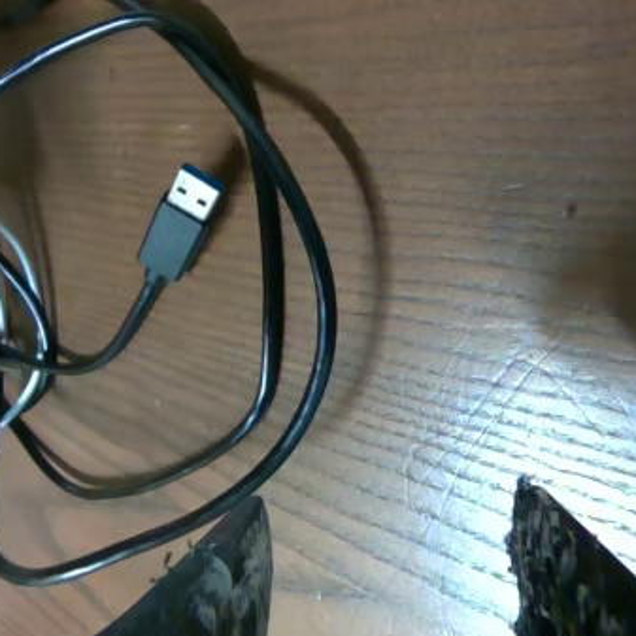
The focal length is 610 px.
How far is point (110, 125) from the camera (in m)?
0.198
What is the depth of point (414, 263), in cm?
14.7
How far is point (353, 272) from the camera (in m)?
0.157
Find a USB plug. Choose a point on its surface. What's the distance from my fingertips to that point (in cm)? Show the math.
Where the fingertips would meet: pixel (374, 561), depth ~ 9.5 cm
USB plug: pixel (178, 233), depth ~ 17.4 cm
Forward = object depth - fingertip depth = 17.4 - 9.5 = 7.9 cm
Right of the fingertips ~ -5.6 cm
Down from the fingertips ~ -6.4 cm
Distance = sqrt(forward**2 + right**2 + down**2) = sqrt(7.9**2 + (-5.6)**2 + (-6.4)**2) = 11.6 cm
